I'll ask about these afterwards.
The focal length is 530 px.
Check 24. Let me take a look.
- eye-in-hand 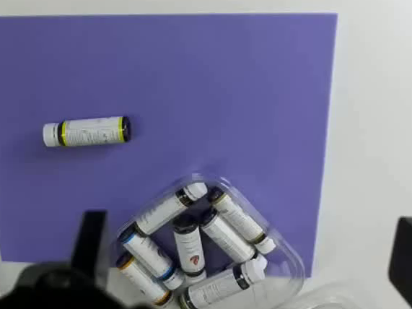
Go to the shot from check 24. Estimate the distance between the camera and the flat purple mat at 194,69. About 46.7 cm.
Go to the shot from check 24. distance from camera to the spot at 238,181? 50.7 cm or so.
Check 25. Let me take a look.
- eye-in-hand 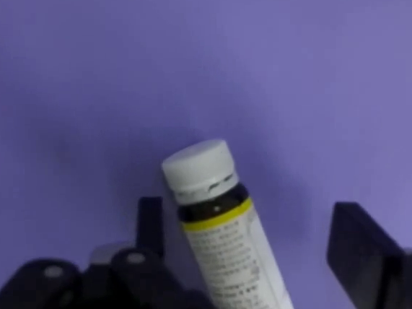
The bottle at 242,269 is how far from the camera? 16.2 cm.
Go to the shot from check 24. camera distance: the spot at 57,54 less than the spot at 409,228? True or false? false
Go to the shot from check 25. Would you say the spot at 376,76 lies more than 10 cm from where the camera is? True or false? true
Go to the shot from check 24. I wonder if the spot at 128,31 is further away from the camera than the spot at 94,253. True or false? true
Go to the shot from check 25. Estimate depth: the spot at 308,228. Estimated at 18.9 cm.
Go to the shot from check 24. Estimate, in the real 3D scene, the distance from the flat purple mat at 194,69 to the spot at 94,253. About 35.6 cm apart.
